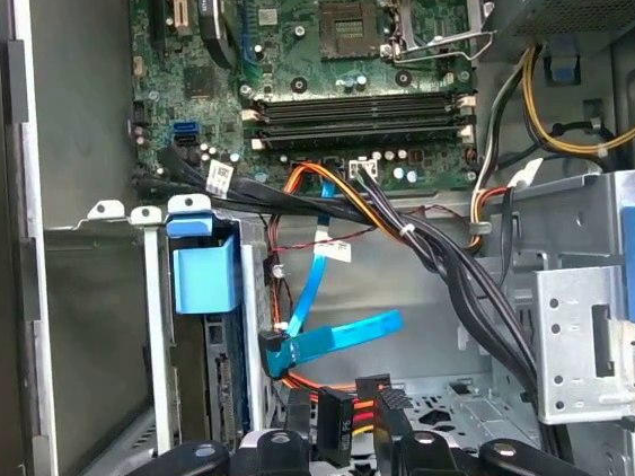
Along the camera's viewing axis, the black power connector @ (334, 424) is 153 mm out.
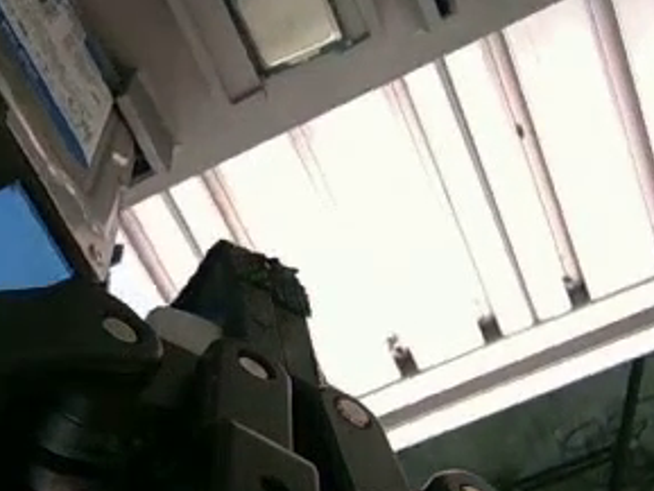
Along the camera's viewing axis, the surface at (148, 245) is 378 mm out.
